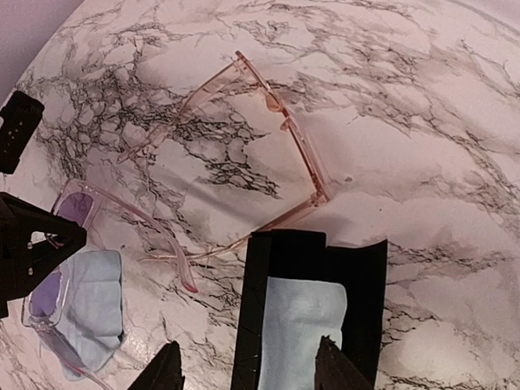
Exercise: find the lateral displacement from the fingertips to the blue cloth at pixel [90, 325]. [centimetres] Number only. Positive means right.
-14.4
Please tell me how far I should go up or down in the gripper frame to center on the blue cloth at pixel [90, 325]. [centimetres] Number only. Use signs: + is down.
11.7
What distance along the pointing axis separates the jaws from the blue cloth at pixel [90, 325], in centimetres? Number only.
10.6
